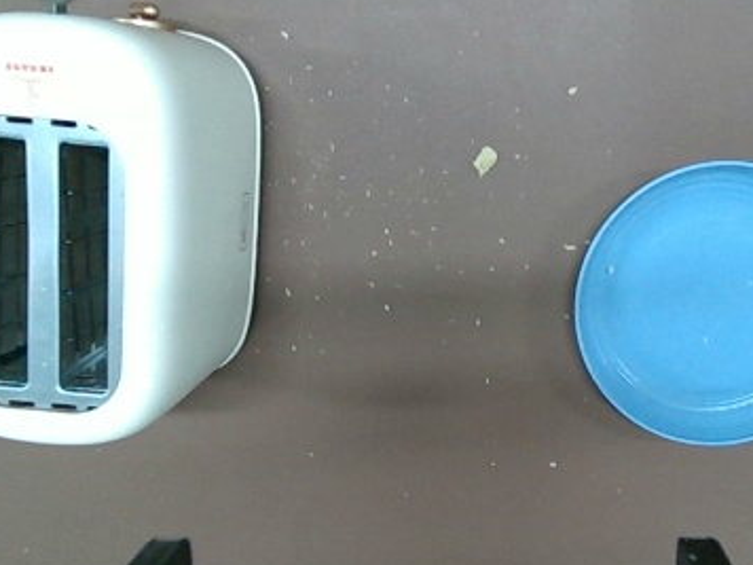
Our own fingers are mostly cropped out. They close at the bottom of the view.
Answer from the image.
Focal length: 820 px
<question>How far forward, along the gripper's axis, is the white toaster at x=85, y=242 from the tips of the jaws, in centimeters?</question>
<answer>27.4 centimeters</answer>
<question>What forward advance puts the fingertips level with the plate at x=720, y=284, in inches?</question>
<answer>15.9 inches</answer>
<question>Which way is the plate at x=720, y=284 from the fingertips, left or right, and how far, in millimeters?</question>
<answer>169 millimeters right</answer>
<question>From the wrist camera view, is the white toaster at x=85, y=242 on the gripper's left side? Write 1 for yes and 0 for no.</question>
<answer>1</answer>
